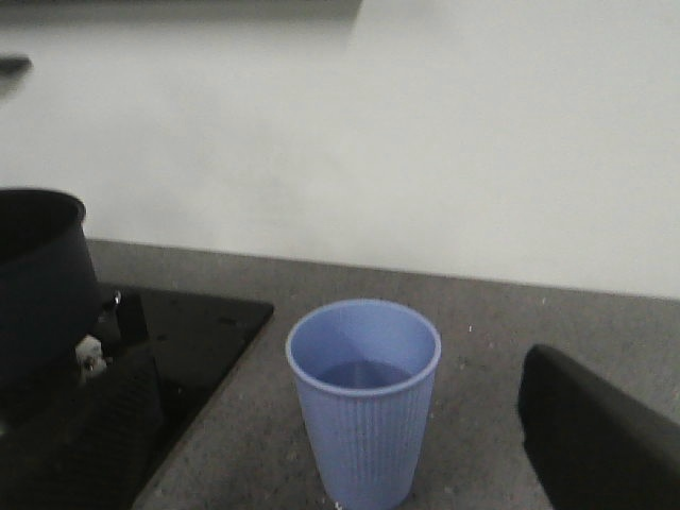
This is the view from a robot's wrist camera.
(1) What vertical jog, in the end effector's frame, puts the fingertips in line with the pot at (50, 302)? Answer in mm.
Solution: 76 mm down.
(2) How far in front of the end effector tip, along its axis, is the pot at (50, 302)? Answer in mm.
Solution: Approximately 194 mm.
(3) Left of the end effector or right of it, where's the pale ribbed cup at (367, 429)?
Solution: Right.
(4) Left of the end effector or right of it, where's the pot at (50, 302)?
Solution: Left.
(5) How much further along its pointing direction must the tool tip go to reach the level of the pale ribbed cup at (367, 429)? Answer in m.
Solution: Approximately 0.108 m.
